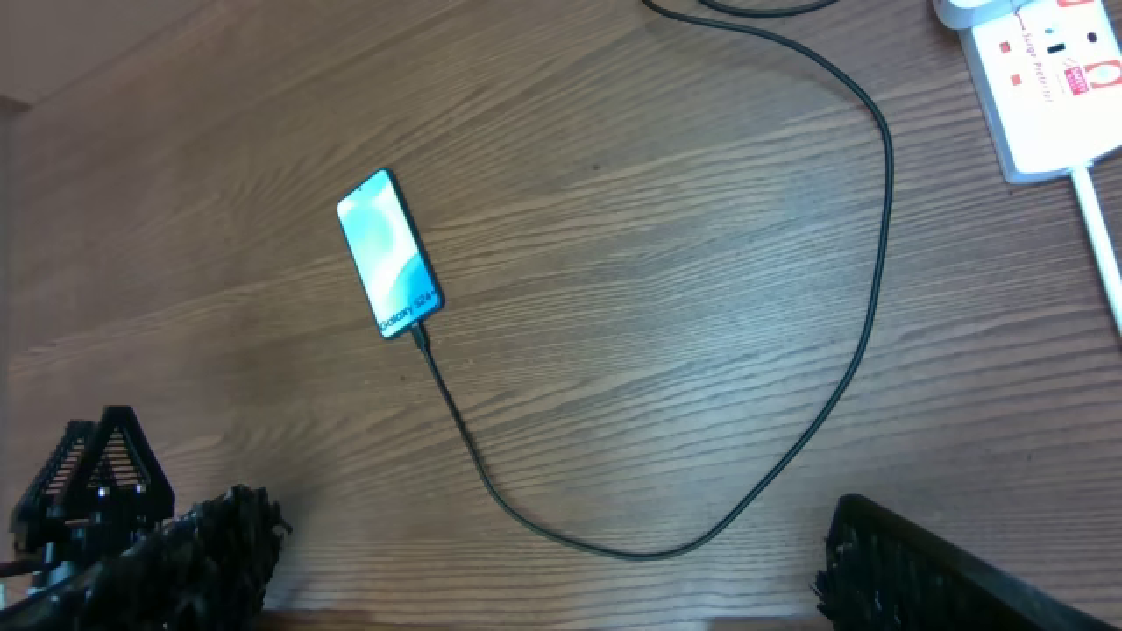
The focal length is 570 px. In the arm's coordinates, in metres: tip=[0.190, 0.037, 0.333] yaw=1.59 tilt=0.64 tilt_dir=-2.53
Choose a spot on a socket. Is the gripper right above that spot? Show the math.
Socket: at (1052, 70)
Spot straight below the gripper: (740, 401)
Error right in the picture: about 0.185 m
Error up in the picture: about 0.201 m
Picture right, in the arm's axes = (cos(yaw), sin(yaw)) = (cos(1.59), sin(1.59)) = (-0.019, 1.000)
Picture up, in the arm's axes = (-sin(yaw), cos(yaw)) = (-1.000, -0.019)
Move = error right * picture right + error up * picture up = 0.185 * (-0.019, 1.000) + 0.201 * (-1.000, -0.019) = (-0.205, 0.181) m
New position = tip + move = (0.190, 0.037) + (-0.205, 0.181) = (-0.015, 0.218) m
Length of the move = sqrt((-0.205)^2 + 0.181^2) = 0.273 m
Lined up (within 0.02 m)? 0.273 >= 0.02, so no
